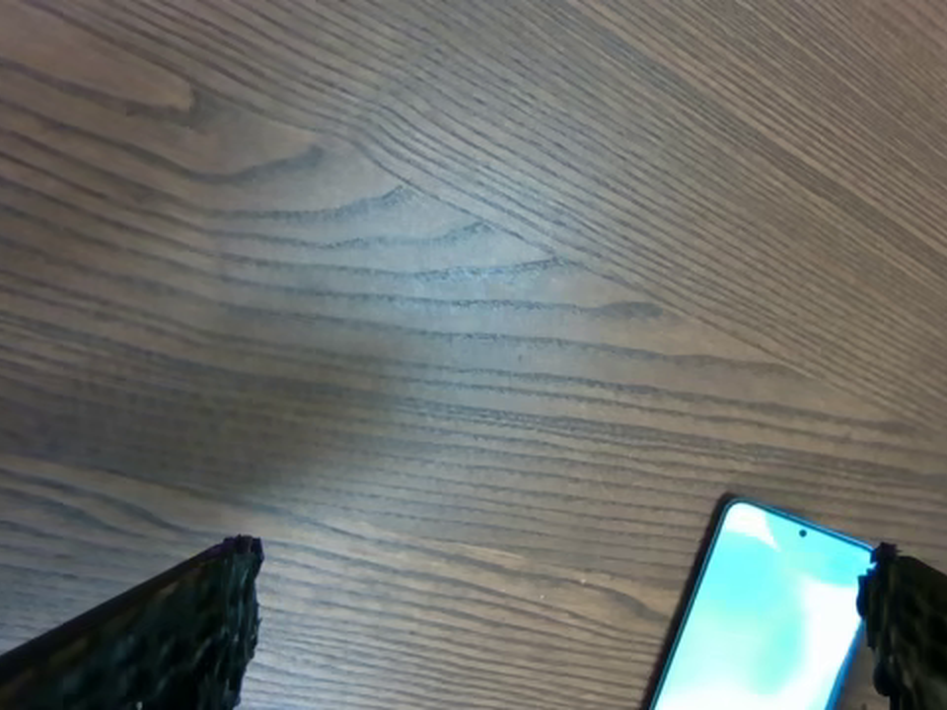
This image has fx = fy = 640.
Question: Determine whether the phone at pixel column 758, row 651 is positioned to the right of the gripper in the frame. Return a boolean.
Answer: true

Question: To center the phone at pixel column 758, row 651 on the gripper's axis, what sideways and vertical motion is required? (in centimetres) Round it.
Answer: right: 10 centimetres, then down: 20 centimetres

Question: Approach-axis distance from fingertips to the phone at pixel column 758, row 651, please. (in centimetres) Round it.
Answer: 15 centimetres

